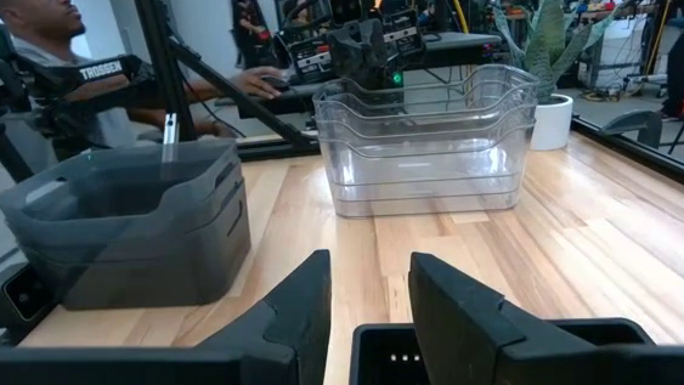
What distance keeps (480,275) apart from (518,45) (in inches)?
17.91

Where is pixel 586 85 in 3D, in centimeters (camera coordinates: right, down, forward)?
(221.3, -96.8, 356.7)

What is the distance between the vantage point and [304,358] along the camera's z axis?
6.3cm

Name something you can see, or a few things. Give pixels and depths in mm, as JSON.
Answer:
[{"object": "dark grey baskets", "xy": [135, 224], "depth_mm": 329}]

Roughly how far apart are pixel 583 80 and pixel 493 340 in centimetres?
428.2

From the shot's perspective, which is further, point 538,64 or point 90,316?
point 538,64

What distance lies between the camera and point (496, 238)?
1.393 ft

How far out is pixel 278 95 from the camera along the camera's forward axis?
972 mm

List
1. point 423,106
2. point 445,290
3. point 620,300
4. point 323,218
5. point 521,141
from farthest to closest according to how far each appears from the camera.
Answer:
point 423,106
point 323,218
point 521,141
point 620,300
point 445,290

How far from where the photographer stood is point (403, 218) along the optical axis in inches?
19.23

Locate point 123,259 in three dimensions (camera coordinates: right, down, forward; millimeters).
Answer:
(-196, 60, 348)

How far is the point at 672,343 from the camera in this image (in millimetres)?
277

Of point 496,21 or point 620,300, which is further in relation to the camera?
point 496,21

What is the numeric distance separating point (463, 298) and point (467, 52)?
1040 mm

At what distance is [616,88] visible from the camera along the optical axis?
136.50 inches

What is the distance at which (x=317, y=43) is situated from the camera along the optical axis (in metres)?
0.567

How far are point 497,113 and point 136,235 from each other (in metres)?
0.377

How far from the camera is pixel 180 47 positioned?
66.7 centimetres
